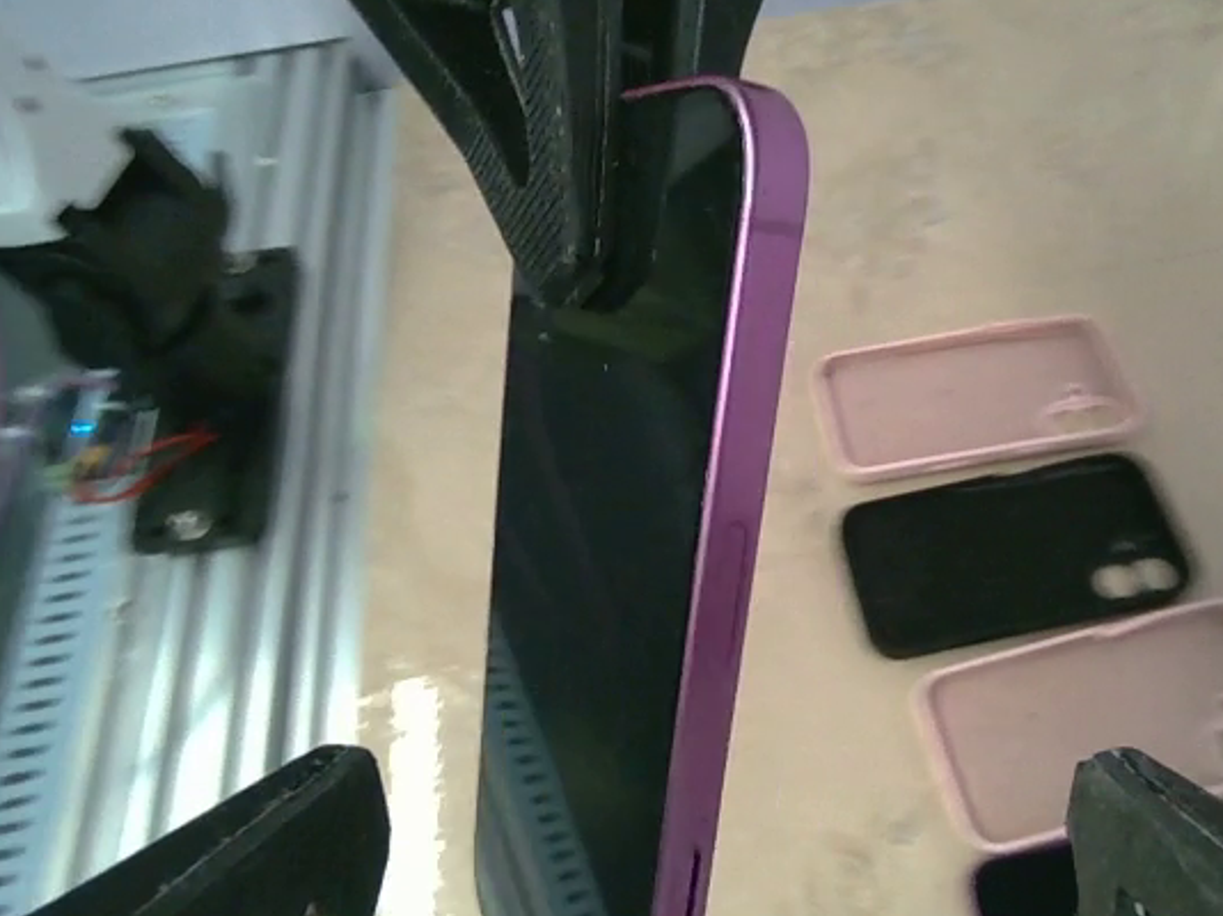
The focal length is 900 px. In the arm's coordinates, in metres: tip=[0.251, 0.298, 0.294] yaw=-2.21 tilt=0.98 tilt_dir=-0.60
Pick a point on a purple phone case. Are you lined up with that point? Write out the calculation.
Purple phone case: at (775, 143)
Spot straight below the gripper: (733, 819)
Gap right in the image ≈ 0.006 m
Gap up in the image ≈ 0.054 m
Image right, in the arm's axes = (cos(yaw), sin(yaw)) = (cos(-2.21), sin(-2.21)) = (-0.597, -0.803)
Image up, in the arm's axes = (-sin(yaw), cos(yaw)) = (0.803, -0.597)
Move = gap right × image right + gap up × image up = 0.006 × (-0.597, -0.803) + 0.054 × (0.803, -0.597) = (0.040, -0.037) m
New position = tip + move = (0.251, 0.298) + (0.040, -0.037) = (0.291, 0.261) m
Length of the move = √(0.040² + (-0.037)²) = 0.054 m
Lined up (within 0.02 m)? 0.054 ≥ 0.02, so no
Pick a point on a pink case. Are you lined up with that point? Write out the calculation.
Pink case: at (1024, 388)
Spot straight below the gripper: (733, 819)
Gap right in the image ≈ 0.134 m
Gap up in the image ≈ 0.257 m
Image right, in the arm's axes = (cos(yaw), sin(yaw)) = (cos(-2.21), sin(-2.21)) = (-0.597, -0.803)
Image up, in the arm's axes = (-sin(yaw), cos(yaw)) = (0.803, -0.597)
Move = gap right × image right + gap up × image up = 0.134 × (-0.597, -0.803) + 0.257 × (0.803, -0.597) = (0.126, -0.261) m
New position = tip + move = (0.251, 0.298) + (0.126, -0.261) = (0.377, 0.037) m
Length of the move = √(0.126² + (-0.261)²) = 0.290 m
Lined up (within 0.02 m)? 0.290 ≥ 0.02, so no
